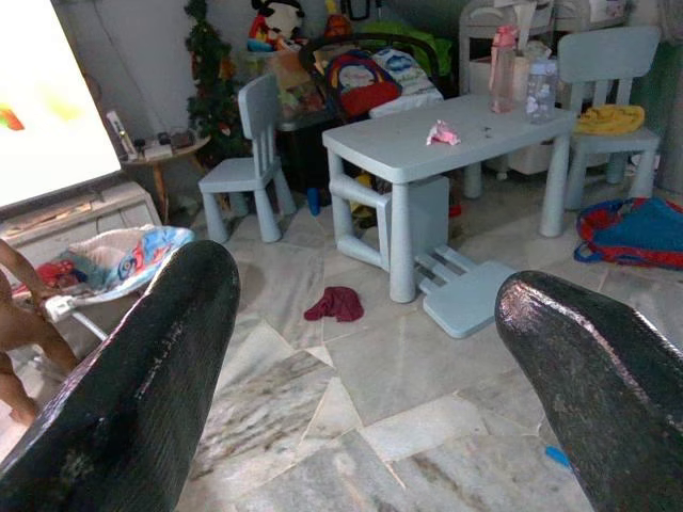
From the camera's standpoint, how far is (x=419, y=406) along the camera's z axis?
1.055 metres

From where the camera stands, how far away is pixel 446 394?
1.075 metres

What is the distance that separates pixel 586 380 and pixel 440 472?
0.970m

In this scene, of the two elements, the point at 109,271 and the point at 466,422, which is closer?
the point at 466,422

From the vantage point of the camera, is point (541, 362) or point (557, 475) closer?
point (541, 362)

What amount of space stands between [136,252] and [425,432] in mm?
1039

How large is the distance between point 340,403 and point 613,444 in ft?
3.560

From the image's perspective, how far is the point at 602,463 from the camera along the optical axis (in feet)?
0.228

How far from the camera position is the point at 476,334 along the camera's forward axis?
1.229 m

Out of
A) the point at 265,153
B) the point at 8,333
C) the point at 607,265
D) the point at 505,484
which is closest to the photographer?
the point at 505,484

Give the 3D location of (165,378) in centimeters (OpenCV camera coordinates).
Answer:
(-2.7, 1.8, 6.4)

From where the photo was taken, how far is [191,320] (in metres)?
0.074

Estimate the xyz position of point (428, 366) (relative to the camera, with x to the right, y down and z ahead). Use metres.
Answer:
(0.220, 0.300, 1.155)

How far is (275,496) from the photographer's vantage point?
921mm

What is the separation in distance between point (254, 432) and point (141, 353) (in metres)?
1.096

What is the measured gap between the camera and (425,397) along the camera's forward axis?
1.077m

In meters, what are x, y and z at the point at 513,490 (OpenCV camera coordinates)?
(0.340, 0.479, 0.870)

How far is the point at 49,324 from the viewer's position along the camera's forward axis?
1.150m

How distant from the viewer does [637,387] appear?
0.061 meters

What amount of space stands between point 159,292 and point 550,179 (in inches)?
64.08

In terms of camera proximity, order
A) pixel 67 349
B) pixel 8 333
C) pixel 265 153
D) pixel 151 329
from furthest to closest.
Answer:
1. pixel 265 153
2. pixel 67 349
3. pixel 8 333
4. pixel 151 329

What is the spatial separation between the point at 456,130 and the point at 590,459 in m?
1.414

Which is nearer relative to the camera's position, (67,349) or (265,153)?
(67,349)
